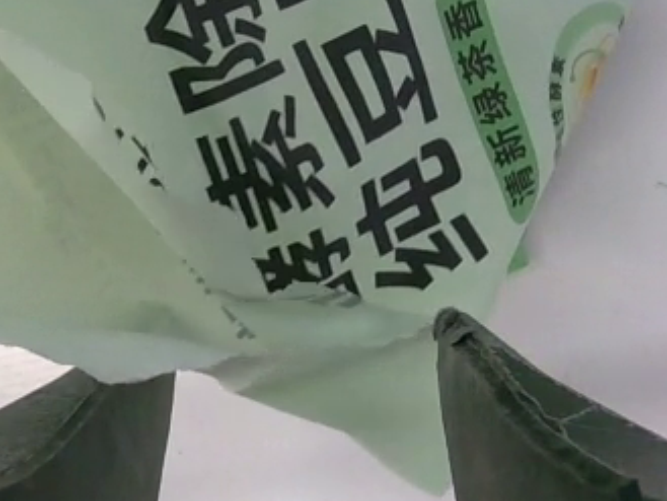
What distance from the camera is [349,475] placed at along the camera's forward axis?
1.038 feet

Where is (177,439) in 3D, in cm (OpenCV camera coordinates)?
(-6.3, 7.6, 31.9)

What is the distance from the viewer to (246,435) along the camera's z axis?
31.7cm

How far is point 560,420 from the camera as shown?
3.71 inches

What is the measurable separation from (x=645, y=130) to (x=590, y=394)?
0.10m

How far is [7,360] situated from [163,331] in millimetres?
236

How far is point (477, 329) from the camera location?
13.4cm

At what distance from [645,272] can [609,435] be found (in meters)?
0.22

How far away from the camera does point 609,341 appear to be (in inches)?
11.86

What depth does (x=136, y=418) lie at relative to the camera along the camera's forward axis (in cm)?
11.8

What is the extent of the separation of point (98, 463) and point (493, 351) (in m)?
0.06

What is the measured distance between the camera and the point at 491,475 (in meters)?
0.11

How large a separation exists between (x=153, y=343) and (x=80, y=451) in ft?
0.08

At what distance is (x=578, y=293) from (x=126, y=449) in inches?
8.81

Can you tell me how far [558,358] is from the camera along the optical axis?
30.3cm

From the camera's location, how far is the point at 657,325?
0.30m

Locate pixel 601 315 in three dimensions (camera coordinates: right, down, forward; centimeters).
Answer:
(10.1, 2.4, 30.0)

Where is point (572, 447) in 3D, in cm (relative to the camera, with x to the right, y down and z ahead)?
(2.6, 2.1, 8.6)
